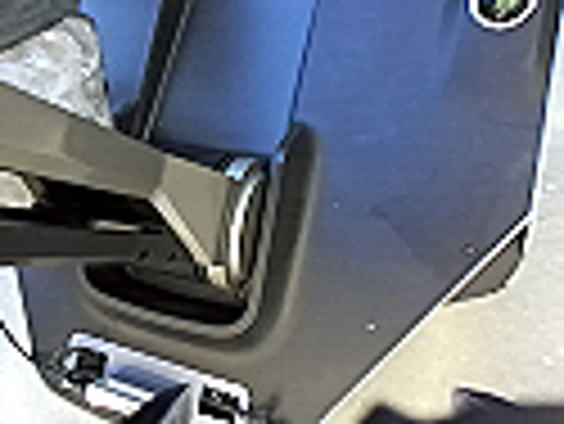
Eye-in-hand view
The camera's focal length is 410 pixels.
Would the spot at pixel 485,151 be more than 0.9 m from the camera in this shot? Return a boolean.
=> false
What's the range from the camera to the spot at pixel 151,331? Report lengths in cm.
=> That's 44.5 cm.
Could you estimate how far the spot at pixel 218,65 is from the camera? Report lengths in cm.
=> It's roughly 47.9 cm from the lens.
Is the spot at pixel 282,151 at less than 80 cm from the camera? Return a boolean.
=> true
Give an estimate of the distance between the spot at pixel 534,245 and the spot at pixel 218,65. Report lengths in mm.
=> approx 512 mm
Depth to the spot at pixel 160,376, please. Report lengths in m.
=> I'd say 0.440 m.
